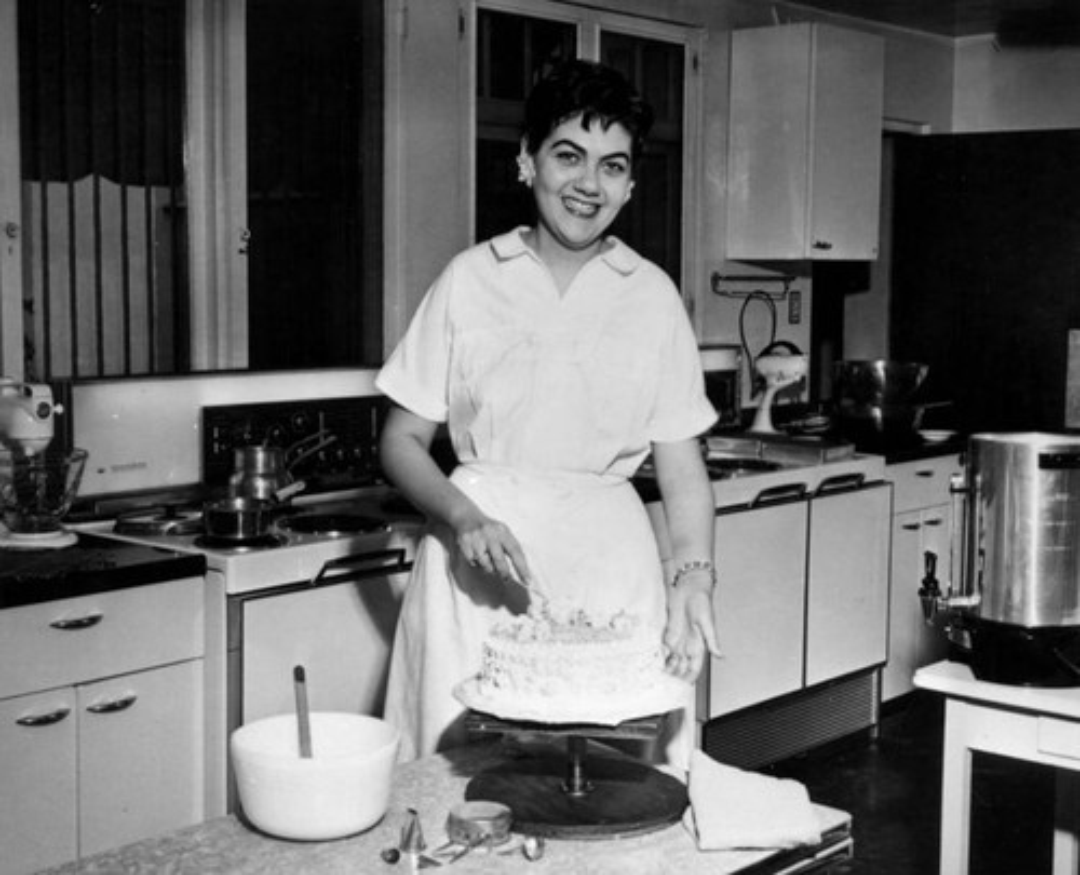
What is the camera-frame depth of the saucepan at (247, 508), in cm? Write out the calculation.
Edge pixels: (205, 507), (303, 490)
Physical size parallel to the image plane ~ 21.6 cm
Size in the image = sqrt((303 - 205)**2 + (507 - 490)**2) = 99 px
Focal length ~ 1560 px
Depth = focal length * physical size / size in the image = 1560 * 21.6 / 99 = 340.4 cm
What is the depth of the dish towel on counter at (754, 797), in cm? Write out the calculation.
Edge pixels: (688, 816), (821, 816)
Physical size parallel to the image plane ~ 16.1 cm
Size in the image = 821 - 688 = 133 px
Depth = focal length * physical size / size in the image = 1560 * 16.1 / 133 = 188.8 cm
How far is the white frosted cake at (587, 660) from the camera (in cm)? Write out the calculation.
Edge pixels: (456, 688), (690, 696)
Physical size parallel to the image plane ~ 29.2 cm
Size in the image = sqrt((690 - 456)**2 + (696 - 688)**2) = 234 px
Depth = focal length * physical size / size in the image = 1560 * 29.2 / 234 = 194.7 cm
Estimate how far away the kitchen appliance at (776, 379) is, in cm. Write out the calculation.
Edge pixels: (782, 342), (775, 434)
Physical size parallel to the image plane ~ 32.5 cm
Size in the image = sqrt((782 - 775)**2 + (434 - 342)**2) = 92 px
Depth = focal length * physical size / size in the image = 1560 * 32.5 / 92 = 551.1 cm
